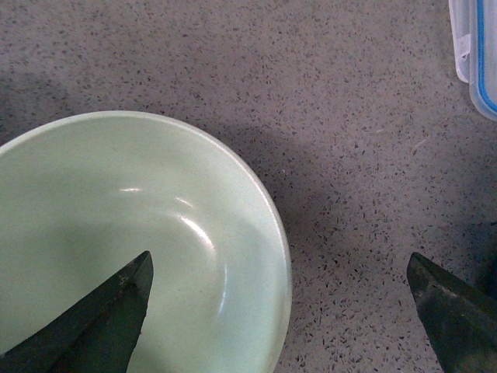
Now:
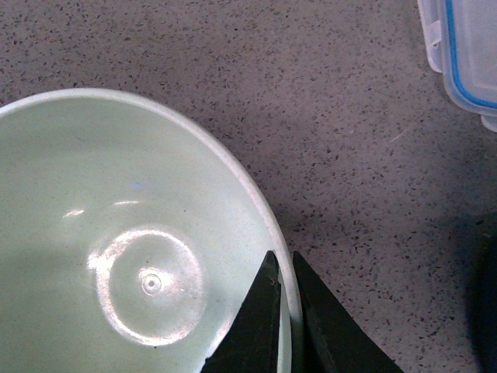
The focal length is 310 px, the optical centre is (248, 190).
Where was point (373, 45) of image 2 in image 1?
[404, 54]
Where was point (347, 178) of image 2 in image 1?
[371, 172]
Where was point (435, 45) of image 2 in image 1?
[464, 57]
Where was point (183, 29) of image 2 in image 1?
[234, 29]
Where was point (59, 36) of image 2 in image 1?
[128, 30]
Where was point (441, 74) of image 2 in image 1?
[468, 84]
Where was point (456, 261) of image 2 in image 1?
[468, 256]
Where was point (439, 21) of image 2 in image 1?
[469, 35]
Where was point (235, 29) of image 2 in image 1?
[279, 32]
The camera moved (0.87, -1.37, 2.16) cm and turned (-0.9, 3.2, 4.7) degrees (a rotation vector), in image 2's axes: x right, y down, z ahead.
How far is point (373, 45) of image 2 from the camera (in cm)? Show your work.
Same point in image 1: (404, 54)
Lens distortion: small
Corrected for the turn = (404, 54) rotated by (0.9, -3.2, -4.7) degrees = (372, 40)
Parallax in y = 40 − 45 = -5 px, too small to triangulate
Depth by eye ≈ 20.8 cm
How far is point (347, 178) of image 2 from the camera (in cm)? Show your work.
Same point in image 1: (371, 172)
Lens distortion: small
Corrected for the turn = (371, 172) rotated by (0.9, -3.2, -4.7) degrees = (350, 158)
Parallax in y = 158 − 178 = -20 px
Pixels from centre = 158 − 190 = -32 px
Depth = (focal length × move down − pixels from centre × move ahead) / parallax = (310 × (-1.37) − (-32) × 2.16) / (-20) = (-424.7 − (-69.12)) / (-20) = -355.58 / (-20) = 17.8 cm
